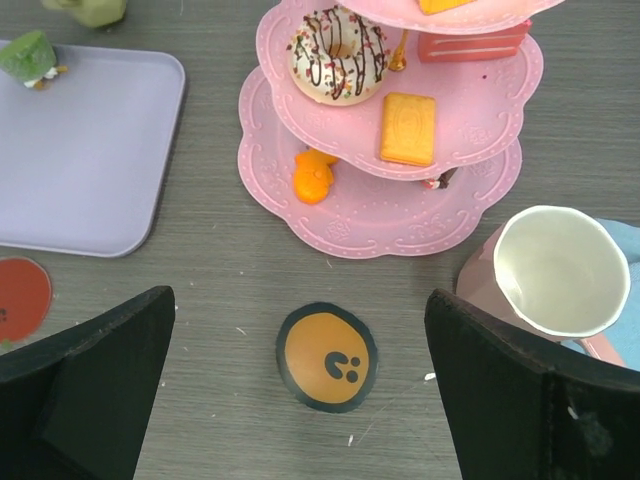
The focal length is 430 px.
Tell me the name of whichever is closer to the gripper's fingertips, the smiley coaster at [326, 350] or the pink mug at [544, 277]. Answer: smiley coaster
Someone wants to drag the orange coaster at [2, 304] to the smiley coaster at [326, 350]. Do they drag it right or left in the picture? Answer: right
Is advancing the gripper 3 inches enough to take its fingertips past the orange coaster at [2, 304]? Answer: no
